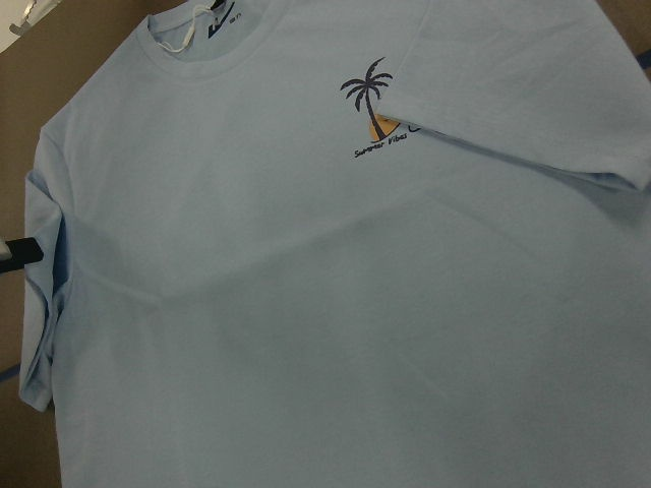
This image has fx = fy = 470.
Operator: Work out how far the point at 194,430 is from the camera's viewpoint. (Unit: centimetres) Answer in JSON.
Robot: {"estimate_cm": 35.4}
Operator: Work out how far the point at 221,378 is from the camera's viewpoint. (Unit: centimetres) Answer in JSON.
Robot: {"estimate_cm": 35.4}
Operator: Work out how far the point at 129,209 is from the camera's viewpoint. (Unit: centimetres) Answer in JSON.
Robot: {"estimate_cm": 43.1}
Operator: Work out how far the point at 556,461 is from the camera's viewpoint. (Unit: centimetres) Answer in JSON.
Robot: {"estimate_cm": 25.3}
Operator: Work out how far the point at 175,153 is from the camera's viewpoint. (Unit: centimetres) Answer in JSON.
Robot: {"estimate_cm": 42.2}
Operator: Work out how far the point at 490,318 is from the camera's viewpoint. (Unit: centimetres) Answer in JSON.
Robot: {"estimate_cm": 28.2}
